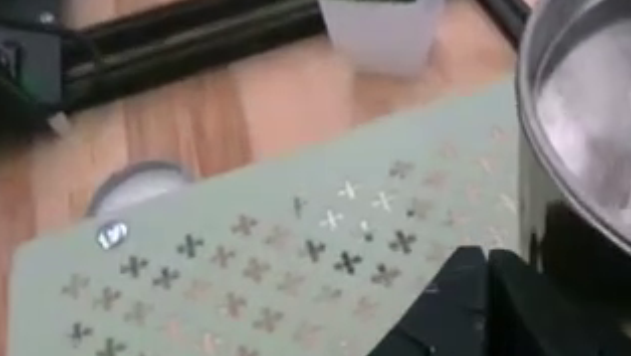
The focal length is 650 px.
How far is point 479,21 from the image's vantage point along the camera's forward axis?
1.532 ft

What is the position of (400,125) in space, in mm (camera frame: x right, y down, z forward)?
(28, -17, 206)

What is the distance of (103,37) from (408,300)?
1.390 ft

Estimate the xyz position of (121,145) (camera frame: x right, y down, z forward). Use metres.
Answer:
(-0.128, -0.022, 0.466)

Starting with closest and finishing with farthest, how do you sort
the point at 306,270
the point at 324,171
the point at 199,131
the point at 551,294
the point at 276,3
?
the point at 551,294 → the point at 306,270 → the point at 324,171 → the point at 199,131 → the point at 276,3

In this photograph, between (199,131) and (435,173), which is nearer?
(435,173)

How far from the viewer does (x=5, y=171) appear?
474 mm

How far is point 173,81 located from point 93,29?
0.082 metres

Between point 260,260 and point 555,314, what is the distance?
0.119 metres

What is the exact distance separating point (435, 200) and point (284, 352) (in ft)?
0.193

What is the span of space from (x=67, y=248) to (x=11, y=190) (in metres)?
0.285

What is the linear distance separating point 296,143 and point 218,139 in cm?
5.4

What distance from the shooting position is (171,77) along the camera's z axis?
0.500 meters

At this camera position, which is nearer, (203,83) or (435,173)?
(435,173)

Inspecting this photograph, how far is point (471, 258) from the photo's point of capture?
9.7 centimetres

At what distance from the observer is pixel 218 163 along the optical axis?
0.434m

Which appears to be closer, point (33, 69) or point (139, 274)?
point (139, 274)

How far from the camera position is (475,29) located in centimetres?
46.3

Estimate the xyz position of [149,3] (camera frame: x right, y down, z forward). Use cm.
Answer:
(-13.4, -14.5, 56.5)

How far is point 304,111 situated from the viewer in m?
0.449

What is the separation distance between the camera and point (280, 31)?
1.632ft

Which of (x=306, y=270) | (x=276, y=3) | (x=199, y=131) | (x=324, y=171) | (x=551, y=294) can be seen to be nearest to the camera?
(x=551, y=294)

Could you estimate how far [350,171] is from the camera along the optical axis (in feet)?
0.654
